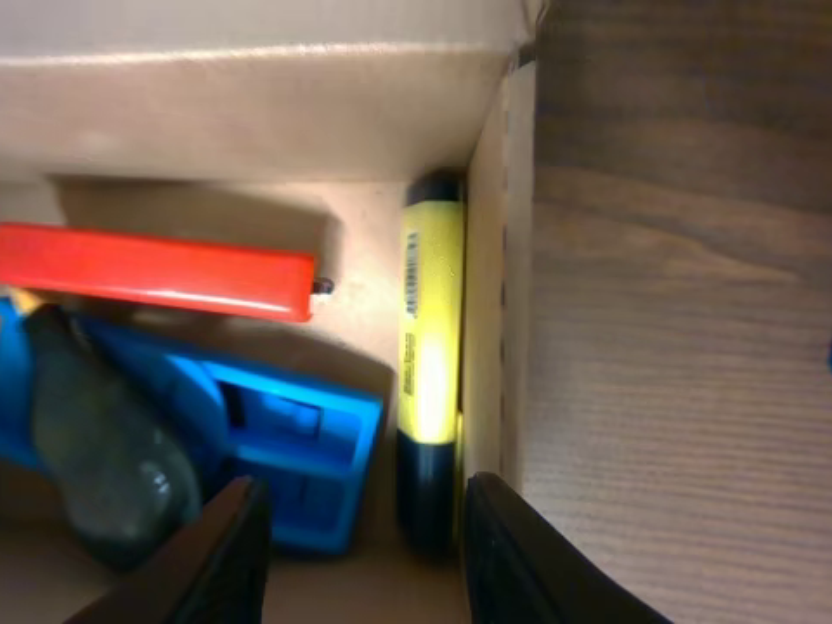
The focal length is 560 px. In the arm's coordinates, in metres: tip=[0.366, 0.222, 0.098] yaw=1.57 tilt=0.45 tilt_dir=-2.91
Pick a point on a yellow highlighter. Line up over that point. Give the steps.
Yellow highlighter: at (429, 427)
Spot straight below the gripper: (396, 417)
Offset right in the picture: about 0.011 m
Offset up in the picture: about -0.001 m
Picture right, in the arm's axes = (cos(yaw), sin(yaw)) = (cos(1.57), sin(1.57)) = (0.001, 1.000)
Picture up, in the arm's axes = (-sin(yaw), cos(yaw)) = (-1.000, 0.001)
Move = offset right * picture right + offset up * picture up = 0.011 * (0.001, 1.000) + (-0.001) * (-1.000, 0.001) = (0.001, 0.011) m
New position = tip + move = (0.366, 0.222) + (0.001, 0.011) = (0.367, 0.233) m
Length of the move = sqrt(0.001^2 + 0.011^2) = 0.011 m
Lined up to begin with (within 0.02 m)? 0.011 < 0.02, so yes
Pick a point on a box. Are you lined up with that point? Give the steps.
Box: at (240, 122)
Spot straight below the gripper: (396, 417)
Offset right in the picture: about -0.037 m
Offset up in the picture: about 0.083 m
Picture right, in the arm's axes = (cos(yaw), sin(yaw)) = (cos(1.57), sin(1.57)) = (0.001, 1.000)
Picture up, in the arm's axes = (-sin(yaw), cos(yaw)) = (-1.000, 0.001)
Move = offset right * picture right + offset up * picture up = -0.037 * (0.001, 1.000) + 0.083 * (-1.000, 0.001) = (-0.083, -0.037) m
New position = tip + move = (0.366, 0.222) + (-0.083, -0.037) = (0.283, 0.185) m
Length of the move = sqrt((-0.083)^2 + (-0.037)^2) = 0.091 m
Lined up (within 0.02 m)? 0.091 >= 0.02, so no
